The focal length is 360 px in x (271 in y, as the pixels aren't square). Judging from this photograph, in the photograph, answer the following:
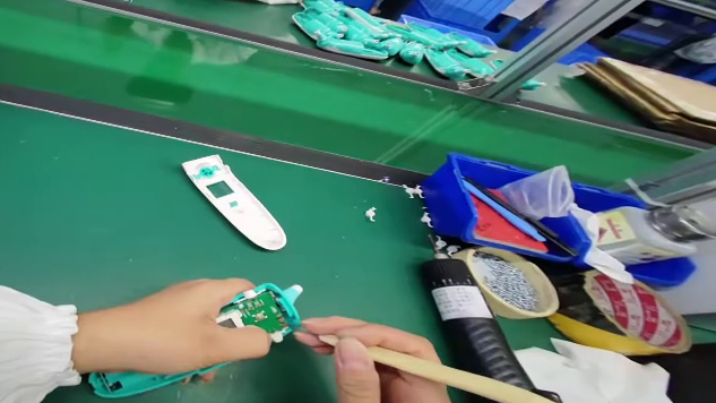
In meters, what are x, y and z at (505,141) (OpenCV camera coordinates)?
(0.250, -0.154, 0.839)

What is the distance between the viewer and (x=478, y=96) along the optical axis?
787mm

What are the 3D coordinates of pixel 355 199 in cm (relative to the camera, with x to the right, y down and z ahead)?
(-0.4, -0.4, 41.7)

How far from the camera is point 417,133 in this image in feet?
2.591

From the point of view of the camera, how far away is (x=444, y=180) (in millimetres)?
440

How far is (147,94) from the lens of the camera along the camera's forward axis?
80.7 cm

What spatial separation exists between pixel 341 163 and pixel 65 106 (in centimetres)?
31.5

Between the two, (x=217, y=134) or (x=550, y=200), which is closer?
(x=217, y=134)

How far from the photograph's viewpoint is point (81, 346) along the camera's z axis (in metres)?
0.142

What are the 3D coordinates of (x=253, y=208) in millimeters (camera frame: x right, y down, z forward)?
(-89, 10, 323)

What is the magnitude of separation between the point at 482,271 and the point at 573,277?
0.231ft

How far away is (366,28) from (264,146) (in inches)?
20.52

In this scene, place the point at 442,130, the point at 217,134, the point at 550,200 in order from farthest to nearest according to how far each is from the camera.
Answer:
the point at 442,130 > the point at 550,200 > the point at 217,134

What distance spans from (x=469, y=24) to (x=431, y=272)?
3077 mm

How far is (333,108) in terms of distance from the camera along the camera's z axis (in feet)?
2.384

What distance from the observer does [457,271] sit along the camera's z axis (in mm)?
364

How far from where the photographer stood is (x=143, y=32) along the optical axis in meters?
0.804

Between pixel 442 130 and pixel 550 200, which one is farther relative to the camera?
pixel 442 130

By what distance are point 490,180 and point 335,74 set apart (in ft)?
1.354

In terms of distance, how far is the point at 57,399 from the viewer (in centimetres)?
17.7

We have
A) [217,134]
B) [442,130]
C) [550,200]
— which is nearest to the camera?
[217,134]

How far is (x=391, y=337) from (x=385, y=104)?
64.0 cm
